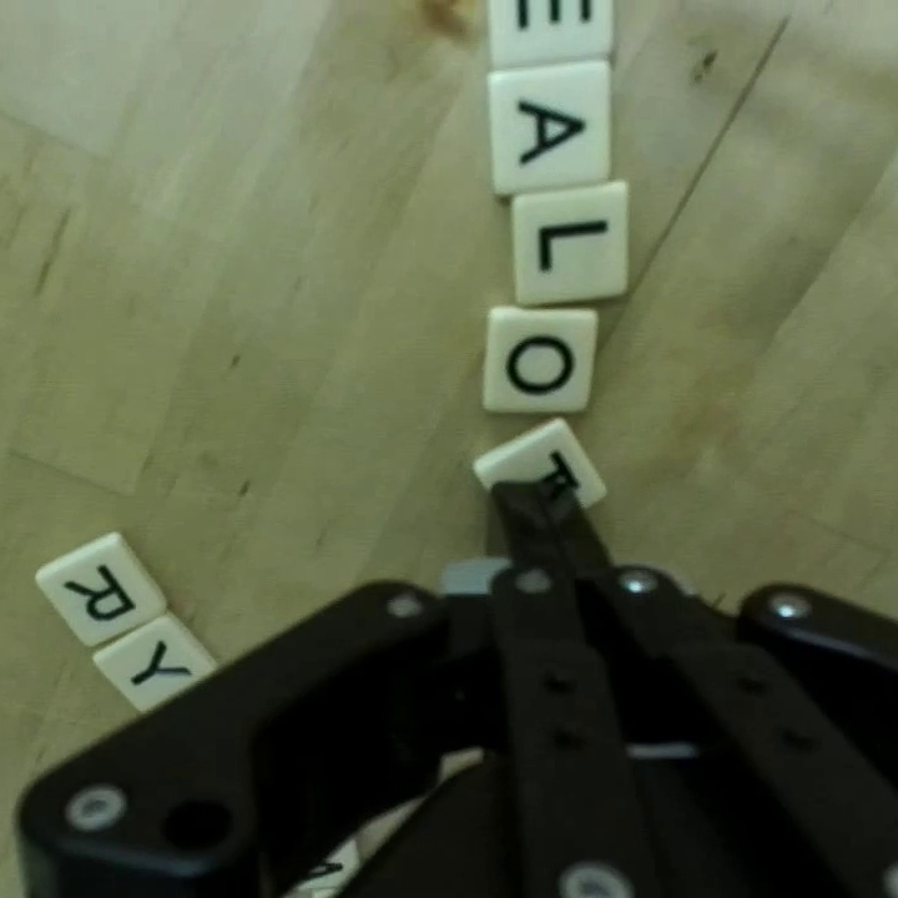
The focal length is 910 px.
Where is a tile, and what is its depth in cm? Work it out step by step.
Position in the image: (569, 222)
Opposite edges: (513, 248), (628, 238)
Apparent size = √((628 − 513)² + (248 − 238)²) = 115 px
Physical size ≈ 1.9 cm
Depth = focal length × physical size / apparent size = 910 × 1.9 / 115 = 15.0 cm
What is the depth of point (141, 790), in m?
0.09
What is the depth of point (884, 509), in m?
0.18
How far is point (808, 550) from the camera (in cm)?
18.0
